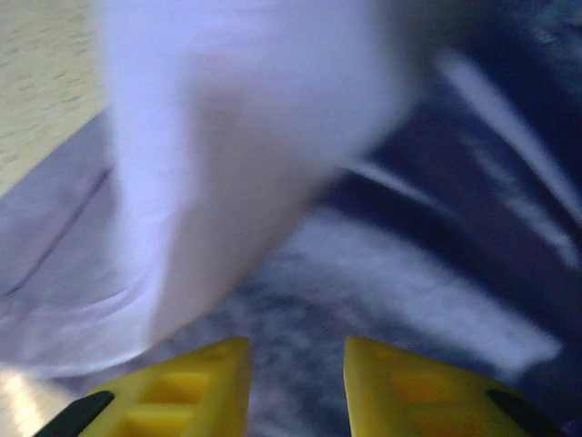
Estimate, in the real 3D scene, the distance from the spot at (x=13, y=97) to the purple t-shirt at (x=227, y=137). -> 11.8 centimeters
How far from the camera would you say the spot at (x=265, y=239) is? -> 17.2 centimeters
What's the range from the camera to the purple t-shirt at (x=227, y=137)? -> 19.5 centimeters
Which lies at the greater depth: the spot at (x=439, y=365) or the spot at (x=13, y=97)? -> The spot at (x=13, y=97)
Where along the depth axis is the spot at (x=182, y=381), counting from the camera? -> 7.1 centimeters
